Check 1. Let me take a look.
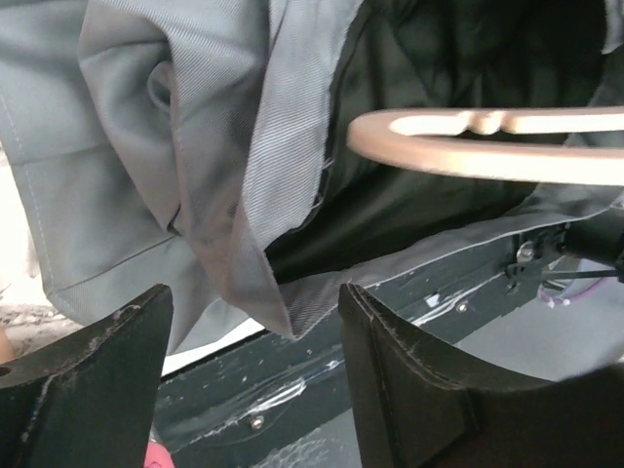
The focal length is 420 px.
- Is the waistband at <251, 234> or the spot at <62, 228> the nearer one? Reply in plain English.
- The waistband at <251, 234>, it seems.
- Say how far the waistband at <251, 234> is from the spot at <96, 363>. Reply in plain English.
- About 76 mm.
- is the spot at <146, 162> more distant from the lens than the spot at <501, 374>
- Yes
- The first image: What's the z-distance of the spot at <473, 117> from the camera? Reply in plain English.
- The depth is 184 mm.
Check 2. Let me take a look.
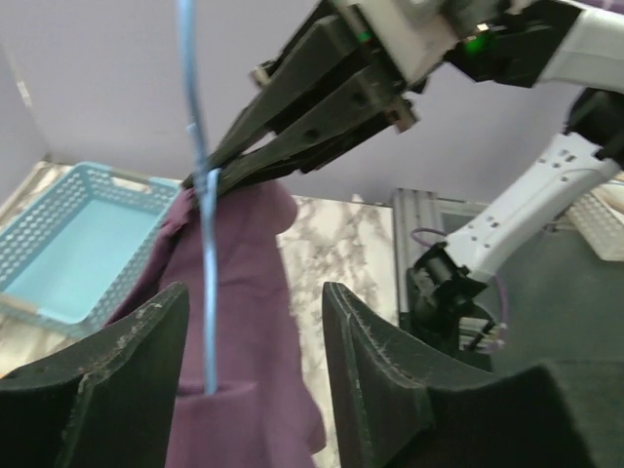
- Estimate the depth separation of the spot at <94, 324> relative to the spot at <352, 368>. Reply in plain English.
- 460 mm farther.
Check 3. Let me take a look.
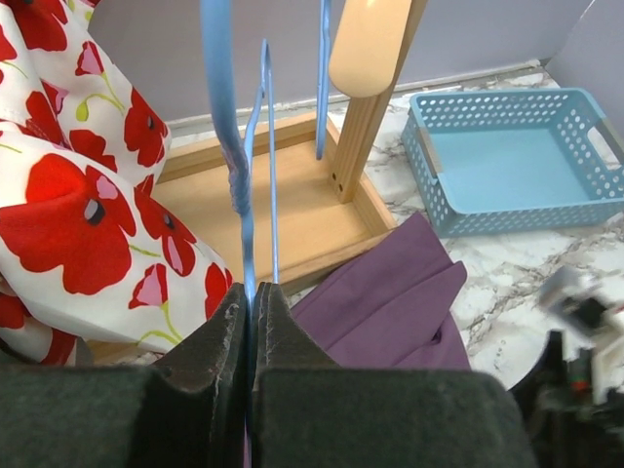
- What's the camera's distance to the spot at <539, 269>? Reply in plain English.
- Depth: 615 mm.
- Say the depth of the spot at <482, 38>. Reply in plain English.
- I'd estimate 761 mm.
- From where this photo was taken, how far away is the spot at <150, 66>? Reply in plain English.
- The depth is 563 mm.
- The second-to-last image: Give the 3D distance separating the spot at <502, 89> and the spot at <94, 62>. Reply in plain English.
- Best guess: 713 mm.
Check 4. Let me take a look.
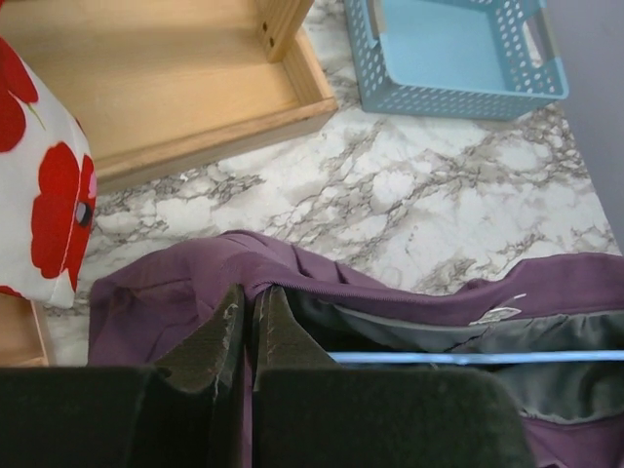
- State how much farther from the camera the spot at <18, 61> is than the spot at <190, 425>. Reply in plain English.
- Looks like 104 mm.
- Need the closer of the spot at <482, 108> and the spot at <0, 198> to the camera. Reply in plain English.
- The spot at <0, 198>, I think.
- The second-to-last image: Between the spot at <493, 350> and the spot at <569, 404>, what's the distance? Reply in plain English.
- They're about 279 mm apart.
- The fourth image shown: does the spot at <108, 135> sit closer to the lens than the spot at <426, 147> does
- Yes
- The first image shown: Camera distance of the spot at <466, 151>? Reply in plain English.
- Roughly 123 mm.
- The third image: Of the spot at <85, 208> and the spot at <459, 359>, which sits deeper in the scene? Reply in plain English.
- I'd go with the spot at <459, 359>.
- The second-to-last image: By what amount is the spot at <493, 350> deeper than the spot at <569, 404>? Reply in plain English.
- by 269 mm
